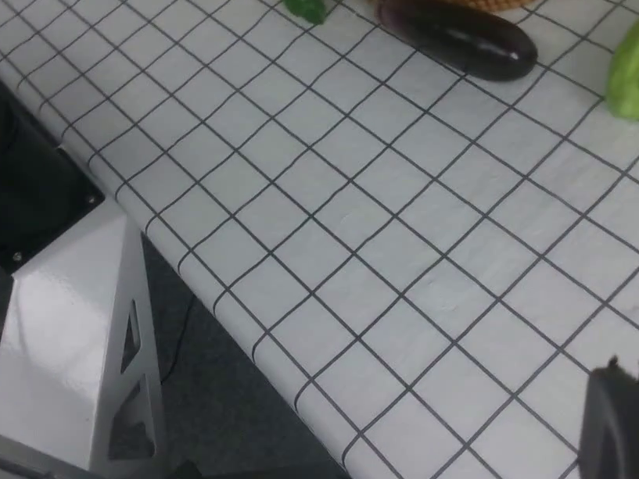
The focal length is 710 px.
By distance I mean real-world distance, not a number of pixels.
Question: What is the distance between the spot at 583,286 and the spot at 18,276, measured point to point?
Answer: 42.1 cm.

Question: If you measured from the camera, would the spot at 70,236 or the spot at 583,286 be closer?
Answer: The spot at 583,286.

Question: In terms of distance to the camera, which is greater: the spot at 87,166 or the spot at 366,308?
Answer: The spot at 87,166.

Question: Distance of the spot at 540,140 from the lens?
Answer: 48.2 cm.

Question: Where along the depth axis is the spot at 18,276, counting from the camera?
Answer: 56.9 cm.

